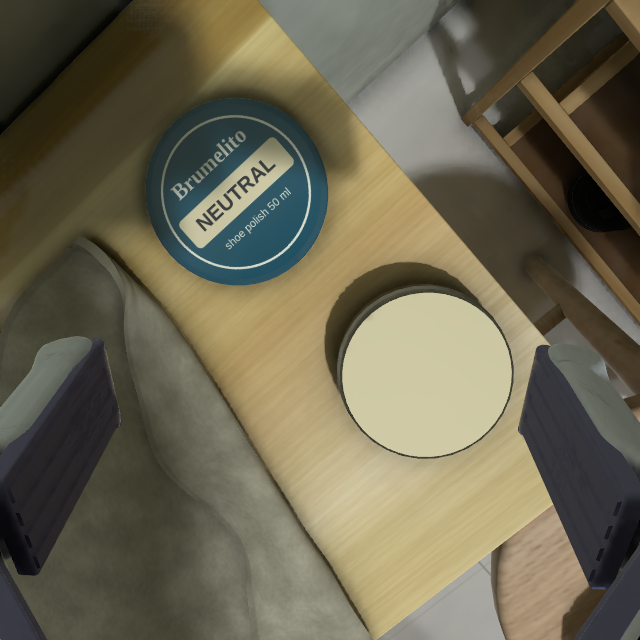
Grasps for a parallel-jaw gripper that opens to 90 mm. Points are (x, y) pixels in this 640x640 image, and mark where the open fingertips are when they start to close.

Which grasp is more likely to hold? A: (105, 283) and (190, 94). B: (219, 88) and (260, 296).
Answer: B

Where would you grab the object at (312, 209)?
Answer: [[199, 289], [280, 95]]

